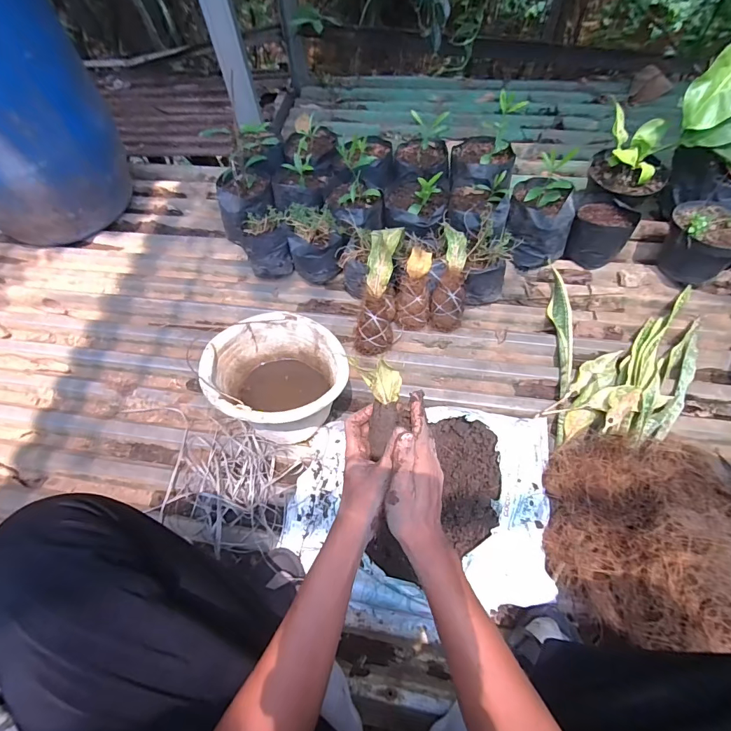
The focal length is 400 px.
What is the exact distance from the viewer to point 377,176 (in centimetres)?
101.8

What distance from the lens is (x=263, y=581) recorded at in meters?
0.648

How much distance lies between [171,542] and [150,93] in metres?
1.867

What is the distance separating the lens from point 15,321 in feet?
3.314

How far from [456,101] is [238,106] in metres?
0.770

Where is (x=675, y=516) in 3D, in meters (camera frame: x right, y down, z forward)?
(0.414, 0.201, 0.538)

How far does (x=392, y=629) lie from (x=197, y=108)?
181.1 centimetres

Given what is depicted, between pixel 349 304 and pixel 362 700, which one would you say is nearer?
pixel 362 700

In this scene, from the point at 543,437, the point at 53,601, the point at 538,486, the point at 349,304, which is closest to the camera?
the point at 53,601

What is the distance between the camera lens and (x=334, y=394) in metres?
0.668

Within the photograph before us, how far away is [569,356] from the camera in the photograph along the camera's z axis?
0.842 meters

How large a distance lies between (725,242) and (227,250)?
1190 mm

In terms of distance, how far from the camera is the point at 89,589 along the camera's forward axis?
1.120 feet

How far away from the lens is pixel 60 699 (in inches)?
12.92

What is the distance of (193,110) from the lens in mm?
1542

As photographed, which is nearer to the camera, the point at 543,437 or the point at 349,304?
the point at 543,437

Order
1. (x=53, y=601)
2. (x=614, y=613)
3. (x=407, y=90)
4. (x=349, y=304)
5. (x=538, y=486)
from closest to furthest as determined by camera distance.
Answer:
1. (x=53, y=601)
2. (x=614, y=613)
3. (x=538, y=486)
4. (x=349, y=304)
5. (x=407, y=90)

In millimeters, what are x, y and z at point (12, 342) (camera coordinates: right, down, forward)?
(-859, -55, 982)

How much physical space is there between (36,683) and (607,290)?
3.680ft

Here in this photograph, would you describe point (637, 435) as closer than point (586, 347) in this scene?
Yes

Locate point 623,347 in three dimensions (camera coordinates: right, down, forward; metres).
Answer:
(0.545, -0.038, 0.851)

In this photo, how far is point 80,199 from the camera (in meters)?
1.089

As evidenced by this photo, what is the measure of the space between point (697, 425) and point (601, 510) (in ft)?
1.064
